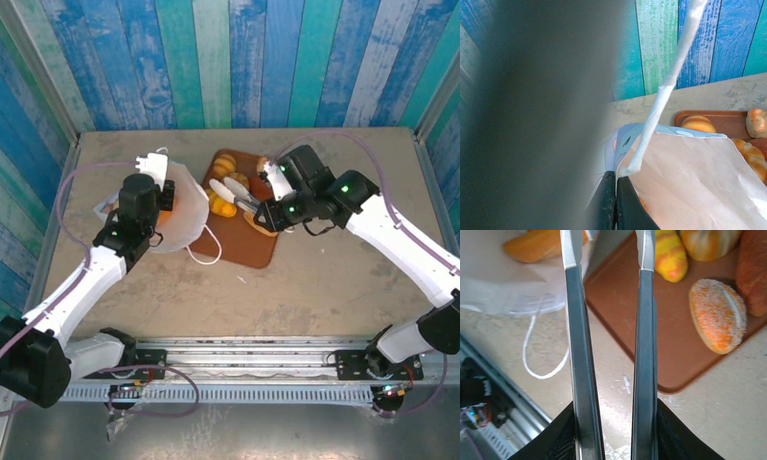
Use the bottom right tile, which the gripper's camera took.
the sugared roll at column 718, row 314 sideways distance from gripper - Right: 5.3 in.
required lateral move for the tray at column 671, row 326 - Right.
sideways and up-down TCP shift to the brown loaf at column 752, row 273 - Right: 7.1 in / up: 1.6 in.
